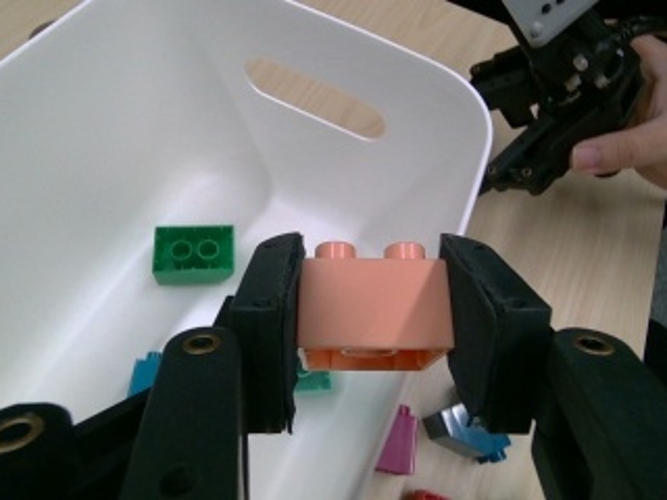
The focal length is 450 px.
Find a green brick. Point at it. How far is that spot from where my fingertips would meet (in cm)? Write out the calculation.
Where the fingertips would meet: at (371, 280), depth ≈ 11.4 cm
Green brick: at (194, 251), depth ≈ 28.2 cm
Ahead = object depth − fingertip depth = 28.2 − 11.4 = 16.8 cm
Right of the fingertips ≈ -9.6 cm
Down from the fingertips ≈ -0.7 cm
Total distance = √(ahead² + right² + down²) = √(16.8² + (-9.6)² + (-0.7)²) = 19.4 cm
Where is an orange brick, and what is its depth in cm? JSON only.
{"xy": [372, 307], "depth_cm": 9.6}
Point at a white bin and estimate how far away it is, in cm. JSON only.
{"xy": [48, 126], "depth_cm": 20.2}
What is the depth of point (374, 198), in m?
0.28
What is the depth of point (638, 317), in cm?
31.9
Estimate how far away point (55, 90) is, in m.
0.20
